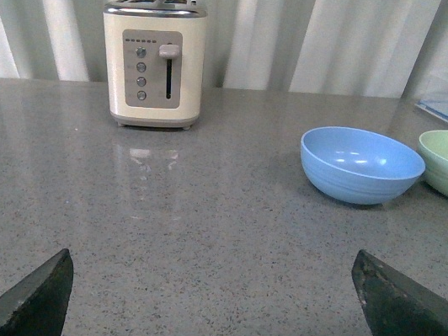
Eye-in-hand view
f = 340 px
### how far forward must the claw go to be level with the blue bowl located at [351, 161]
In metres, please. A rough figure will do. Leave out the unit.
0.32

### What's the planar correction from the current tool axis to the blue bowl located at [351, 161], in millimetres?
right: 220, down: 116

